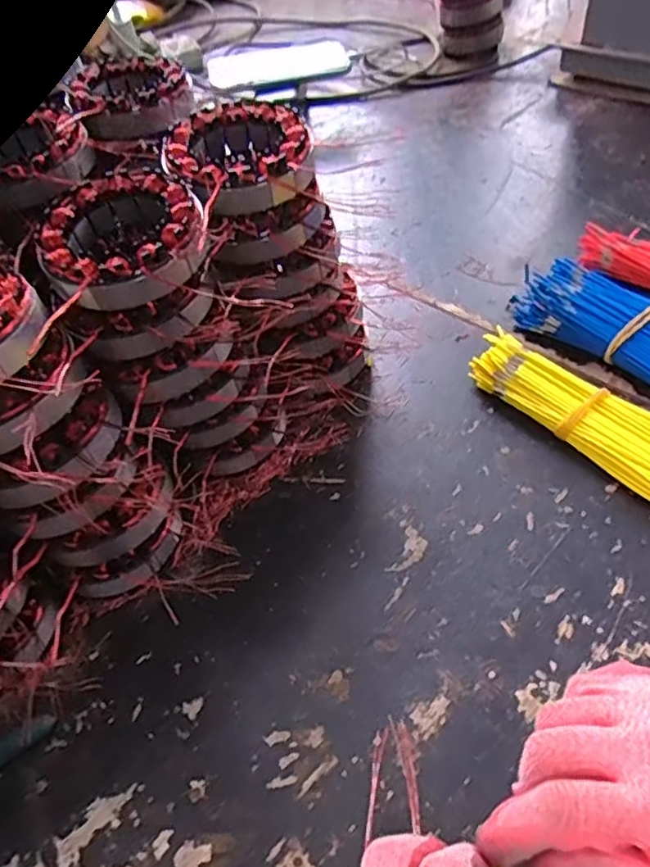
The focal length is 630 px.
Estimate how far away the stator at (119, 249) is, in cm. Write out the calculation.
Edge pixels: (35, 243), (205, 243)
Real size ≈ 9.1 cm
Size in the image = 205 - 35 = 170 px
Distance from the camera = focal length · real size / size in the image = 630 · 9.1 / 170 = 33.7 cm
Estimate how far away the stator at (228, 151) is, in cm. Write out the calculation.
Edge pixels: (160, 158), (312, 158)
Real size ≈ 9.0 cm
Size in the image = 312 - 160 = 152 px
Distance from the camera = focal length · real size / size in the image = 630 · 9.0 / 152 = 37.3 cm
